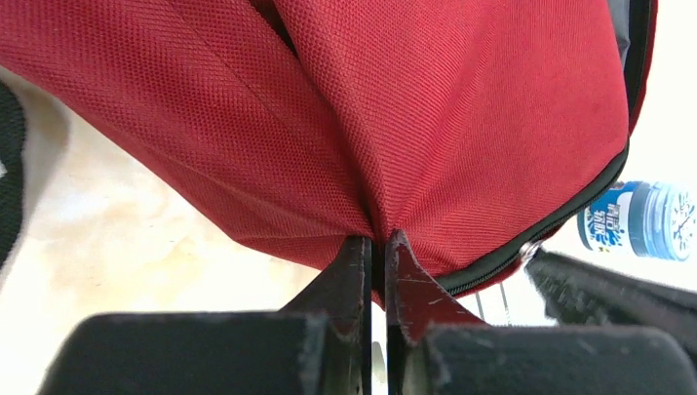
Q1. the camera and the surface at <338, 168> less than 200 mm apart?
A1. Yep.

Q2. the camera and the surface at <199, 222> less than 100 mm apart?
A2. Nope.

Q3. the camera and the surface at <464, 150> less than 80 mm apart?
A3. Nope.

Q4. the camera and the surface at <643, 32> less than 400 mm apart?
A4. Yep.

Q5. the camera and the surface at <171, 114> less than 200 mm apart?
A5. Yep.

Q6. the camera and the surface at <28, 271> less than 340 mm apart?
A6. Yep.

